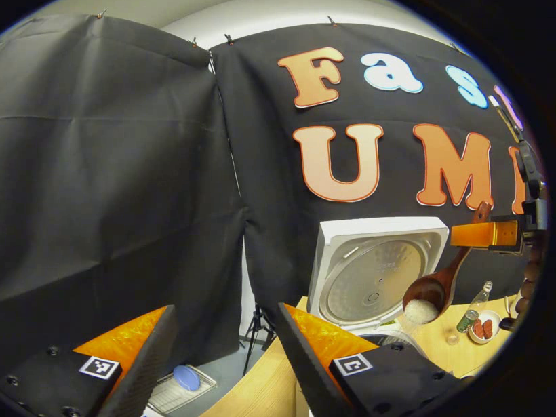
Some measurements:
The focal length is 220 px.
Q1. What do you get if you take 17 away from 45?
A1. Taking 17 away from 45 leaves 28.

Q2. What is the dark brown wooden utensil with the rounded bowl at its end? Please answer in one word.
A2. Spoon

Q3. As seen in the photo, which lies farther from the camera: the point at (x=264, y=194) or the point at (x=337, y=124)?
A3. the point at (x=264, y=194)

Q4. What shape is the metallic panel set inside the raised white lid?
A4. The metallic panel is round.

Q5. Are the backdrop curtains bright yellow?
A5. No, they're black.

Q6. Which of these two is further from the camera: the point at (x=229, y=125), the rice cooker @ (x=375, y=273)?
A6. the point at (x=229, y=125)

